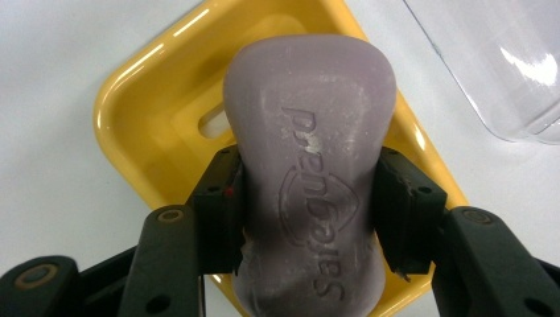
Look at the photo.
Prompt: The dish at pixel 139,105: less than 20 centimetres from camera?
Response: Yes.

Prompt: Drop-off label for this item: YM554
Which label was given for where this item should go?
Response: The label given is YM554.

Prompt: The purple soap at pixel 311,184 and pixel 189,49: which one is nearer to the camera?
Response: The purple soap at pixel 311,184.

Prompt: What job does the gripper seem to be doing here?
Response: Gripping a bar of soap

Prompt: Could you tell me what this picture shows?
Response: Black gripper fingers hold a purplish Safeguard soap bar over a yellow dish on a pale surface, with a clear plastic item in the top right corner.

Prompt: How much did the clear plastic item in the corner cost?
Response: I can't tell its price from a photo.

